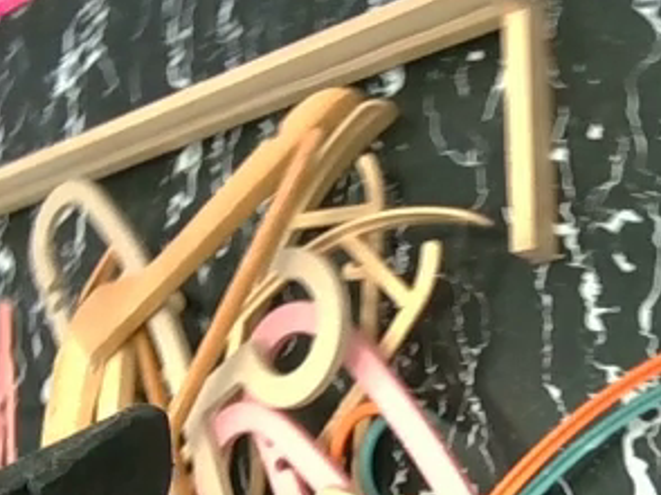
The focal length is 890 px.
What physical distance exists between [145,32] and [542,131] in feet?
1.213

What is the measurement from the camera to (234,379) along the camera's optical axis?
18.05 inches

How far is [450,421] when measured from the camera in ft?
1.435

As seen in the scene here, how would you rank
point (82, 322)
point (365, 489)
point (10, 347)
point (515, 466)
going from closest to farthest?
point (515, 466) → point (365, 489) → point (82, 322) → point (10, 347)

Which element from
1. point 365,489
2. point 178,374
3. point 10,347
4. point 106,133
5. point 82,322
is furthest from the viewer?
point 10,347

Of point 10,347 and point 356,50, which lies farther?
point 10,347

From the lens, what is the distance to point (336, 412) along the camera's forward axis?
0.460 meters

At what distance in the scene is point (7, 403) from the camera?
705 mm

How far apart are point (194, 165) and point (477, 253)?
0.243 meters

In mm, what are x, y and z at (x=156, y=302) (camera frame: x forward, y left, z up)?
(509, 95, -31)

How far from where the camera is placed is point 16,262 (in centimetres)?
74.0

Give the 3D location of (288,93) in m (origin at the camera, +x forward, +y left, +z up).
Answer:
(0.544, 0.023, 0.090)

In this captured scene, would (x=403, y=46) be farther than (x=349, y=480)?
Yes

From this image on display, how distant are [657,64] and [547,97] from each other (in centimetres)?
5.7

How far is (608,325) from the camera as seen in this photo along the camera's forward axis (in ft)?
1.287

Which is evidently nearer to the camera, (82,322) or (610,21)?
(610,21)

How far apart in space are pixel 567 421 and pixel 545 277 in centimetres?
8.3

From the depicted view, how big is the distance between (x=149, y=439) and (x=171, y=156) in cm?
51.0

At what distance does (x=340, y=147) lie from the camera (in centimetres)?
50.1

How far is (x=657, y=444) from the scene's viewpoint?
0.363 metres

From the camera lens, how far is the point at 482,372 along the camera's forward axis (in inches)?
17.01

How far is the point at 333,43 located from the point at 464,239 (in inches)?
5.16

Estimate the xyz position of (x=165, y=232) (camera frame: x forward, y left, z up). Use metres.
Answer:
(0.625, 0.109, 0.009)
